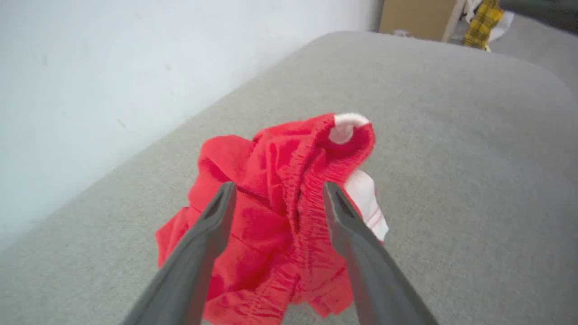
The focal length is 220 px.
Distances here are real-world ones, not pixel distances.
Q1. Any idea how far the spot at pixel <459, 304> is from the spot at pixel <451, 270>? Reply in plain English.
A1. The straight-line distance between the spot at pixel <459, 304> and the spot at pixel <451, 270> is 1 inch.

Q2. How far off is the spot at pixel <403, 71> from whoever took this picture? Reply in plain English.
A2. The distance from the camera to the spot at pixel <403, 71> is 16 inches.

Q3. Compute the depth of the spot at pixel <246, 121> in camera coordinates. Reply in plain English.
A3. The estimated depth of the spot at pixel <246, 121> from the camera is 14 inches.

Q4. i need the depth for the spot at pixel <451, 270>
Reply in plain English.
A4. The spot at pixel <451, 270> appears at a camera distance of 7 inches.

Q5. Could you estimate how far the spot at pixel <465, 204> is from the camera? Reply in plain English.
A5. From where the picture was taken, the spot at pixel <465, 204> is about 8 inches away.

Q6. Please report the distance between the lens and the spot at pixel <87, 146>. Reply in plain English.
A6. From where the picture was taken, the spot at pixel <87, 146> is about 14 inches away.

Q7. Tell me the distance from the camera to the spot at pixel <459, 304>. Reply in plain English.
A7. From where the picture was taken, the spot at pixel <459, 304> is about 6 inches away.

